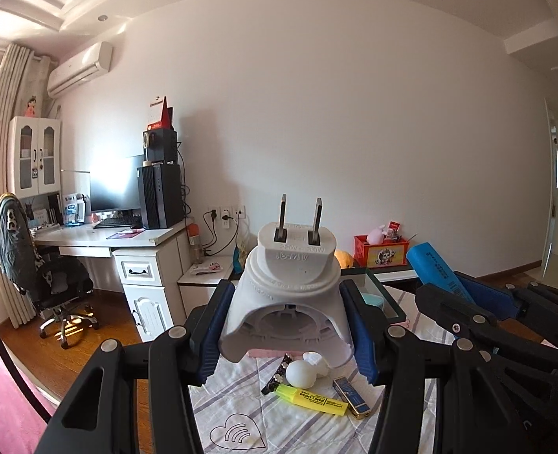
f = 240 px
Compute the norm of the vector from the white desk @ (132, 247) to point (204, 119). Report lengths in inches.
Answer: Around 37.3 inches.
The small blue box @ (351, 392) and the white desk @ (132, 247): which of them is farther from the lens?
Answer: The white desk is the more distant one.
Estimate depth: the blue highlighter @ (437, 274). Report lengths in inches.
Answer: 4.6 inches or so.
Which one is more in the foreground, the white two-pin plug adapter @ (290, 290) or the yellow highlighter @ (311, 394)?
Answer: The white two-pin plug adapter is in front.
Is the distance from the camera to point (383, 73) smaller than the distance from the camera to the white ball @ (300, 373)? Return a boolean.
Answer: false
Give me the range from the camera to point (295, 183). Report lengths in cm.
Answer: Close to 154.1 centimetres.
